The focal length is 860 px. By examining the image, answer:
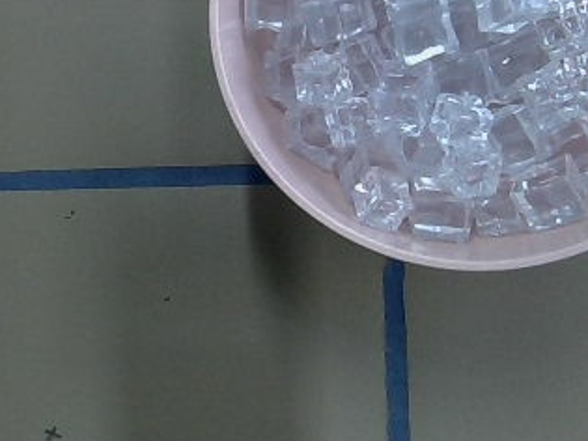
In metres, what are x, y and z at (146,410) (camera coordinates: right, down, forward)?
(-0.071, 0.091, 0.420)

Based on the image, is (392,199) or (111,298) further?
(111,298)

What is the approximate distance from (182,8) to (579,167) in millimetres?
208

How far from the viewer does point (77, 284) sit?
1.402 feet

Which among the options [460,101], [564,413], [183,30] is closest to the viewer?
[460,101]

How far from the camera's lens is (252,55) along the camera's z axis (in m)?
0.36

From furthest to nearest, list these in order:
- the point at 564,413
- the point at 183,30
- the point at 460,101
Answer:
the point at 183,30, the point at 564,413, the point at 460,101

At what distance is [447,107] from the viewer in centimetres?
35.5

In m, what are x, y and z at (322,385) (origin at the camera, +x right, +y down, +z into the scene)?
(0.013, 0.078, 0.415)

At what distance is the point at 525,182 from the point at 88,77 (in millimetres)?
221

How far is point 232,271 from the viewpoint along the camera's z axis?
422 millimetres

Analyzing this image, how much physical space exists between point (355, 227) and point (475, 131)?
2.54 inches

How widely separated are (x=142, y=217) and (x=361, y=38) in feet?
0.47

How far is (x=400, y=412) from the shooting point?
1.350 ft

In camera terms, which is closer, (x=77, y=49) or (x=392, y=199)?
(x=392, y=199)

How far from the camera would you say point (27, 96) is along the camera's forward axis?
0.44 meters

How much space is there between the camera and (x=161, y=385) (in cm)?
42.1

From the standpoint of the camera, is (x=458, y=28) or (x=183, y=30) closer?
(x=458, y=28)

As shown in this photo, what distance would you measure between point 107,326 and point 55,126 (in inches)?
4.13

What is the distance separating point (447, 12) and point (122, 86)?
0.17m

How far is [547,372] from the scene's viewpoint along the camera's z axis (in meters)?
0.41

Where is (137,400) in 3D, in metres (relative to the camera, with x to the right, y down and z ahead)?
(-0.076, 0.087, 0.421)

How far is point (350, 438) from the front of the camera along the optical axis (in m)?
0.41
